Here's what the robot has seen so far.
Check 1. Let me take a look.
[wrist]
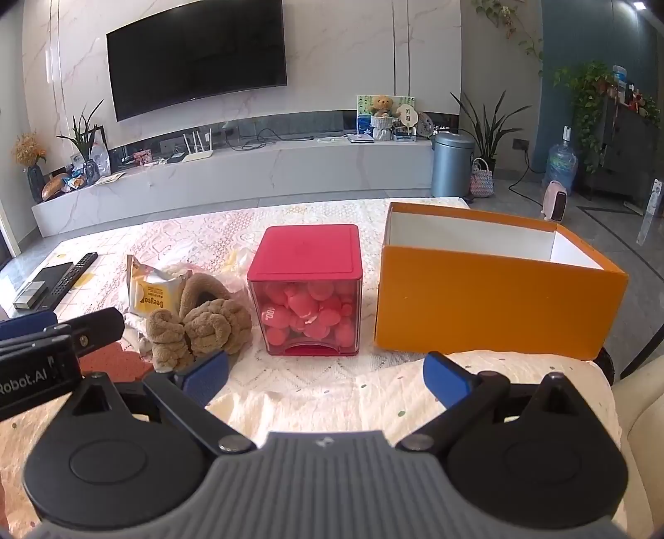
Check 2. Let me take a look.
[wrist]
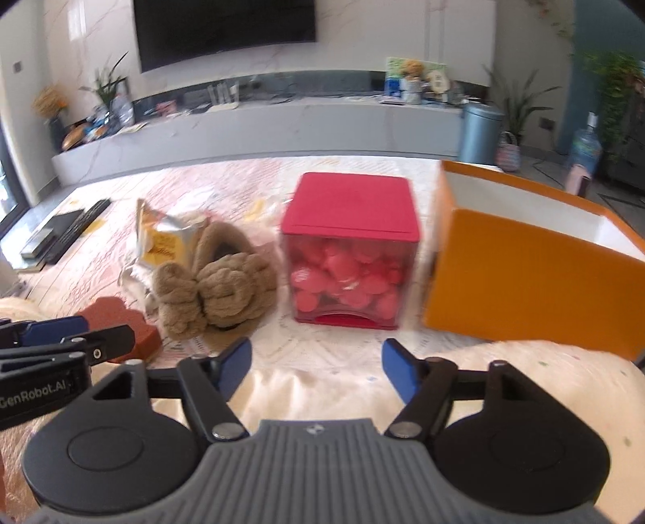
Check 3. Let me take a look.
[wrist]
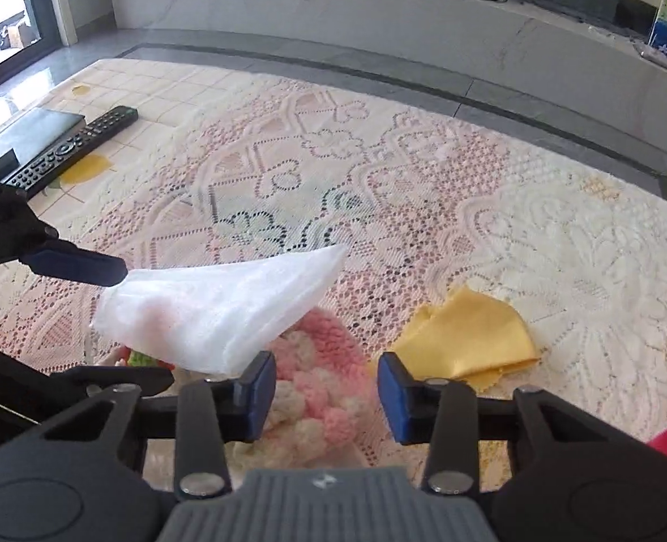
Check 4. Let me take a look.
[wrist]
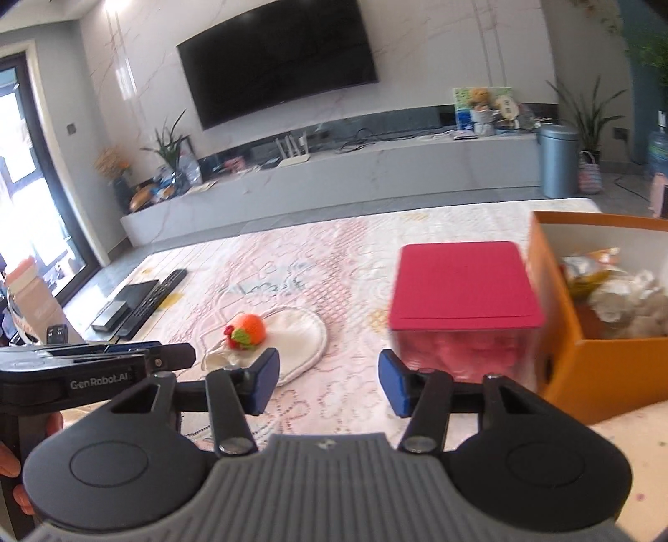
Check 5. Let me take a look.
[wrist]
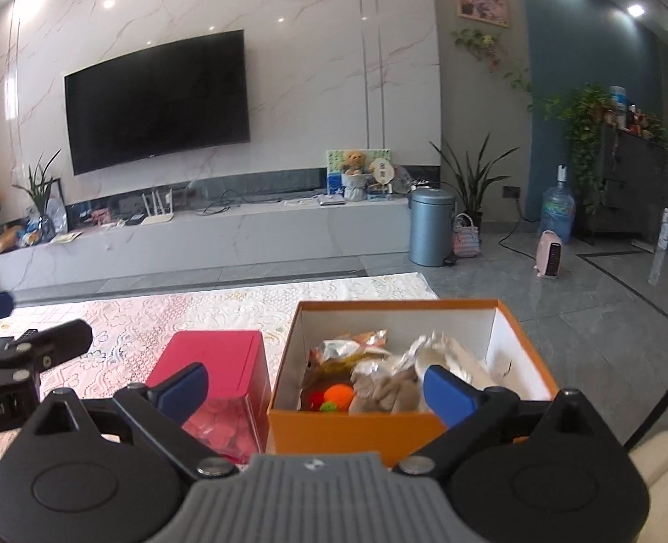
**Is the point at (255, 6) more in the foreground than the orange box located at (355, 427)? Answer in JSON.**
{"estimate": false}

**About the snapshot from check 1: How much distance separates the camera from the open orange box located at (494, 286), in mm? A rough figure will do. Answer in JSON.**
{"estimate_mm": 271}

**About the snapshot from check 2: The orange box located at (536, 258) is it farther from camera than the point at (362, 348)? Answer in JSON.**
{"estimate": false}

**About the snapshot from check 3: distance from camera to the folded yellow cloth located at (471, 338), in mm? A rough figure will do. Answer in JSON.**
{"estimate_mm": 241}

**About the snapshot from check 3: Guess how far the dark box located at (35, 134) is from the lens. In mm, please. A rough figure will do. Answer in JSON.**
{"estimate_mm": 412}

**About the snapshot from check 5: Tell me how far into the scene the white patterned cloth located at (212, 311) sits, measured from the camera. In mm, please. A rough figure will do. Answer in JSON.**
{"estimate_mm": 662}

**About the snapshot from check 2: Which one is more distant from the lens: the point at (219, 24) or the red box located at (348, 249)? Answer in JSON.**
{"estimate": "point at (219, 24)"}

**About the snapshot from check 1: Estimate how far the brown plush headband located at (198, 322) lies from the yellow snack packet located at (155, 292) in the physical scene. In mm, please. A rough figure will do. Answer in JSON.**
{"estimate_mm": 91}

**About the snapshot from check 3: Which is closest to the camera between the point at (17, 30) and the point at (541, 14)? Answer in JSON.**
{"estimate": "point at (541, 14)"}

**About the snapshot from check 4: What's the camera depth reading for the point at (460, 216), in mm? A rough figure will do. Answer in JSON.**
{"estimate_mm": 562}

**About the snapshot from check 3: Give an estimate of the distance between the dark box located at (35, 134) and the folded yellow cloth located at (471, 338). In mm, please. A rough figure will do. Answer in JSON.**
{"estimate_mm": 526}

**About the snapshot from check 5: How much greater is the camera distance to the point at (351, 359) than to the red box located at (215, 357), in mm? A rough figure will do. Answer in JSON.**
{"estimate_mm": 78}

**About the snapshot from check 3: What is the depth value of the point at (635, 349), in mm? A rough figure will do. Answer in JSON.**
{"estimate_mm": 242}

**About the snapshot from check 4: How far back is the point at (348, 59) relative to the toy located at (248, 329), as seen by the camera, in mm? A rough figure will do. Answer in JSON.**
{"estimate_mm": 1056}

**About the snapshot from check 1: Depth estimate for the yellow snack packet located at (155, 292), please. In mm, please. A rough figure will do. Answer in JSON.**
{"estimate_mm": 359}

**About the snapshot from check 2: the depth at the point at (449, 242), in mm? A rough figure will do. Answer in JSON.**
{"estimate_mm": 216}

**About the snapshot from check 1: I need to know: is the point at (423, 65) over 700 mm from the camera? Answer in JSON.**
{"estimate": true}

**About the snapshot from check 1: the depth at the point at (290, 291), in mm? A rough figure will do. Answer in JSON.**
{"estimate_mm": 322}

